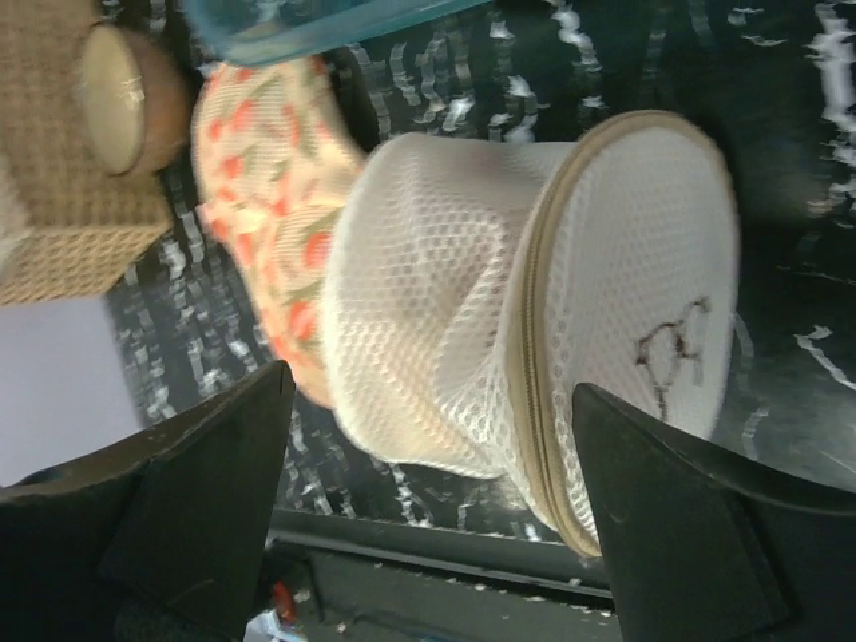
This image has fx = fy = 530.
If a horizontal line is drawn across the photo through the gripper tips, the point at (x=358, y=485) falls below it.
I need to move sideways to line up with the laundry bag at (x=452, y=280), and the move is 1 centimeter right.
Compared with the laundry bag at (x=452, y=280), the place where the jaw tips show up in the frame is lower.
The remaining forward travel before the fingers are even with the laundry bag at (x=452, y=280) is 6 centimeters.
